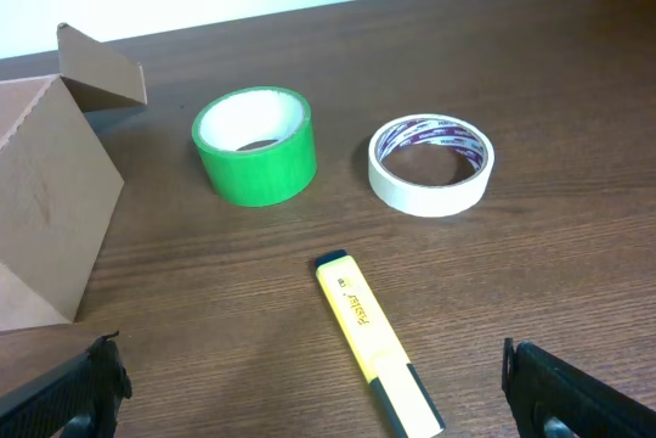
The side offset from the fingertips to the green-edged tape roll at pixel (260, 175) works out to 4.2 cm to the left.
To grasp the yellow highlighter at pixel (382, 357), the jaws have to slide right.
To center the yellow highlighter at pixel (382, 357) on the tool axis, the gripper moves 3.3 cm to the right and 7.9 cm down.
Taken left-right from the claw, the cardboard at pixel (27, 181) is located 16.7 cm to the left.
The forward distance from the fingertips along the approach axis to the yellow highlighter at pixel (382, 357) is 8.4 cm.
